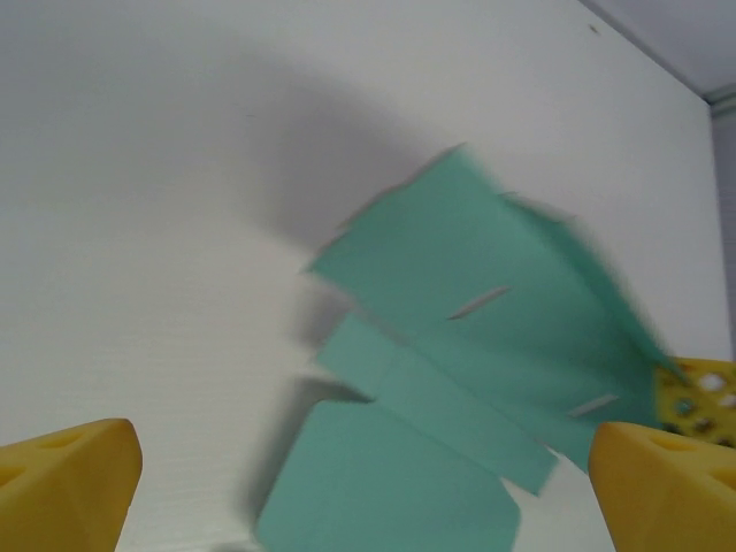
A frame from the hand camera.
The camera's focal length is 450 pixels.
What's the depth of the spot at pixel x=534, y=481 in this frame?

Around 0.341 metres

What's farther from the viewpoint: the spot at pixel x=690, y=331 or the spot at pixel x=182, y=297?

The spot at pixel x=690, y=331

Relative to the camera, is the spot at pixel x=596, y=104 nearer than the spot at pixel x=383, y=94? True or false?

False

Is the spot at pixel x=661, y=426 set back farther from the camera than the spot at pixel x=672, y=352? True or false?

False

